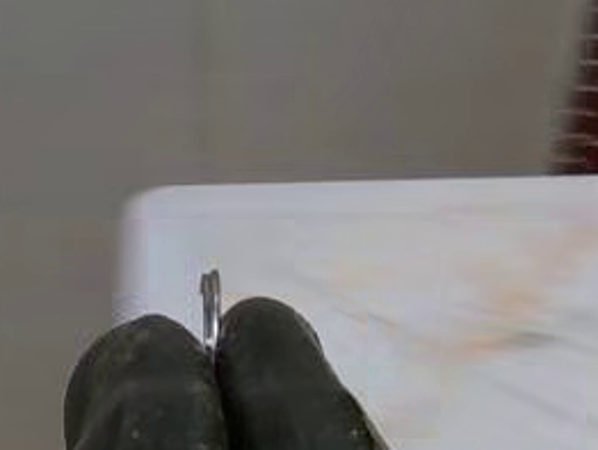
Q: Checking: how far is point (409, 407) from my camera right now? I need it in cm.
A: 29.1 cm
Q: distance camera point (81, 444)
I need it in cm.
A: 7.1 cm
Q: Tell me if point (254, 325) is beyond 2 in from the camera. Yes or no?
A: Yes
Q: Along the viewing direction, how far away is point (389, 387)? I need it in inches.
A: 11.8 in
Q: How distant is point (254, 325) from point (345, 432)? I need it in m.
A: 0.023 m
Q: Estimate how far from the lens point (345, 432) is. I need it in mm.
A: 71 mm
